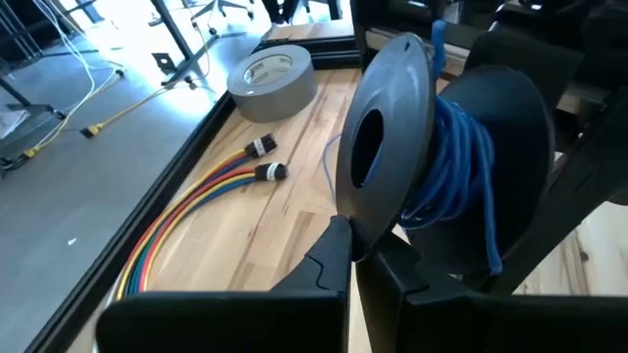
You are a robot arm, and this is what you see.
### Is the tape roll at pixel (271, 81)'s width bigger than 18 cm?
Nope

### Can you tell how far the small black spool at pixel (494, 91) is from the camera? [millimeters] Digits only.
102

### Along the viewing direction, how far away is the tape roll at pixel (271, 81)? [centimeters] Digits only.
46.6

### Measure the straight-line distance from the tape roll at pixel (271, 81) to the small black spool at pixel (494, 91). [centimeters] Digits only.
40.2

